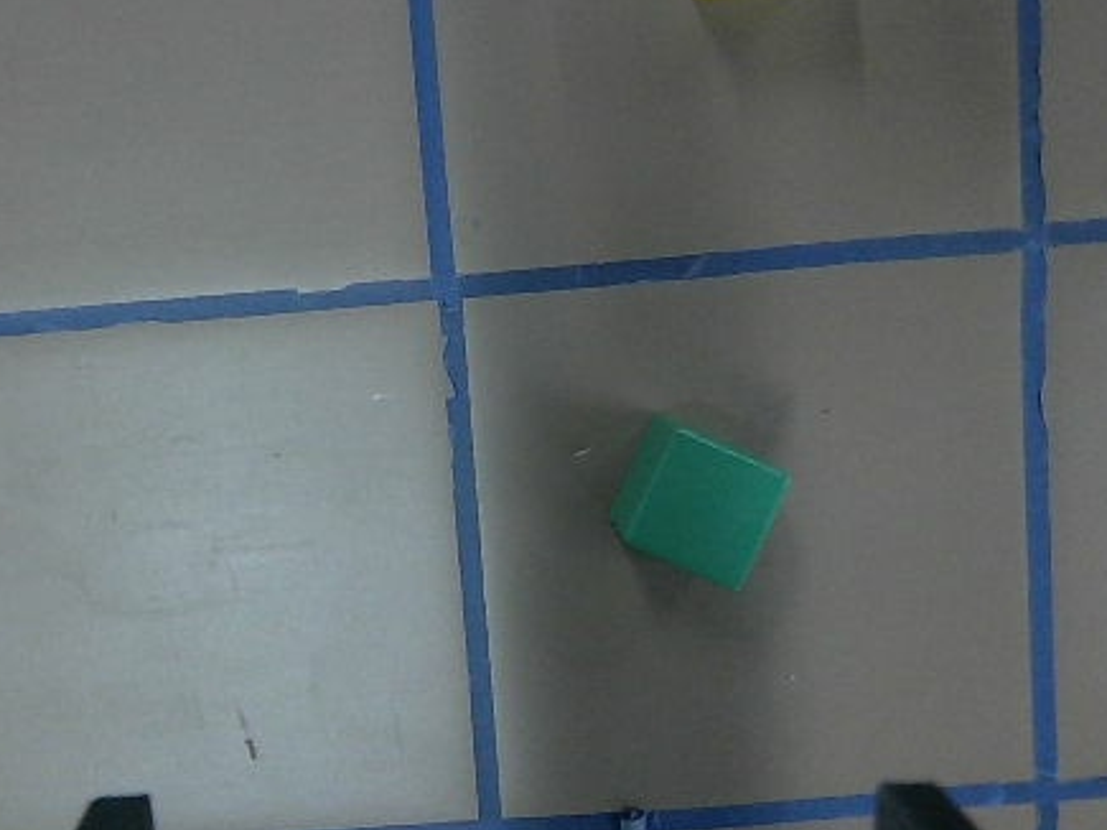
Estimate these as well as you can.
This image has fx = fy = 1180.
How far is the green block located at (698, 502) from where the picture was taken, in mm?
448 mm

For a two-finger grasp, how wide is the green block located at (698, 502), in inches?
2.2 in

